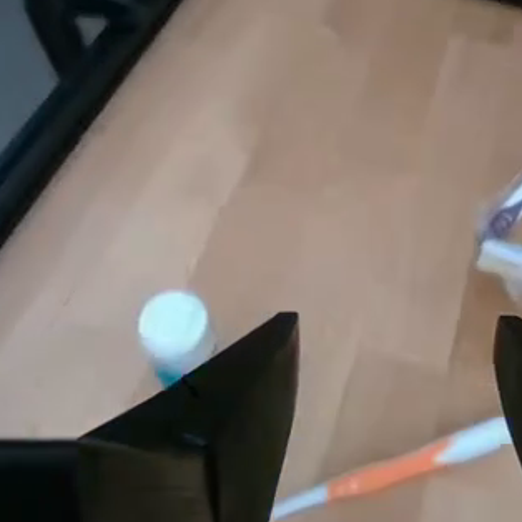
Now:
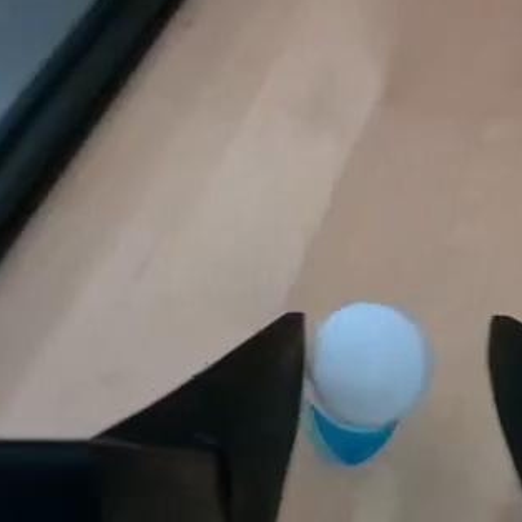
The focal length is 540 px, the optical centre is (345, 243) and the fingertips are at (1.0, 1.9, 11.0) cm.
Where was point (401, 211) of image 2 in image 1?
[257, 254]
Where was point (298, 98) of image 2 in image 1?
[184, 177]
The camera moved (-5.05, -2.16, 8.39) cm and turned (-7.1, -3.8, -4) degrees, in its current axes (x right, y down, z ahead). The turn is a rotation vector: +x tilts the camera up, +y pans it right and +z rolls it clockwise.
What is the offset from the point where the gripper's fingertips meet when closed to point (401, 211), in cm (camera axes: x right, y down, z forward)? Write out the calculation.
In image 1: (257, 254)
Lens distortion: small
Corrected for the turn = (257, 254) rotated by (7.1, 3.8, 4) degrees = (295, 182)
Shift in x = 295 - 401 = -106 px
Pixels from centre = 295 - 345 = -50 px
Depth = (focal length * move right - pixels from centre * move ahead) / shift = (540 * (-5.05) - (-50) * 8.39) / (-106) = (-2727 - (-419.5)) / (-106) = -2307.5 / (-106) = 21.8 cm
Right of the camera = (x - centre x) * depth / focal length = (401 - 345) * 21.8 / 540 = 2.3 cm
Down from the camera = (y - centre y) * depth / focal length = (211 - 243) * 21.8 / 540 = -1.3 cm
From the fingertips = (right, down, depth) - fingertips = (2.3, -1.3, 21.8) - (1.0, 1.9, 11.0) = (1.3, -3.2, 10.8) cm
Between the fingers? no
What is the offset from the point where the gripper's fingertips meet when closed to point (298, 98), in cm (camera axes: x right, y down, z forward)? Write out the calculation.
In image 1: (184, 177)
Lens distortion: small
Corrected for the turn = (184, 177) rotated by (7.1, 3.8, 4) degrees = (226, 99)
Shift in x = 226 - 298 = -72 px
Pixels from centre = 226 - 345 = -119 px
Depth = (focal length * move right - pixels from centre * move ahead) / shift = (540 * (-5.05) - (-119) * 8.39) / (-72) = (-2727 - (-998.41)) / (-72) = -1728.59 / (-72) = 24.0 cm
Right of the camera = (x - centre x) * depth / focal length = (298 - 345) * 24.0 / 540 = -2.1 cm
Down from the camera = (y - centre y) * depth / focal length = (98 - 243) * 24.0 / 540 = -6.4 cm
From the fingertips = (right, down, depth) - fingertips = (-2.1, -6.4, 24.0) - (1.0, 1.9, 11.0) = (-3.1, -8.3, 13.0) cm
Between the fingers? no
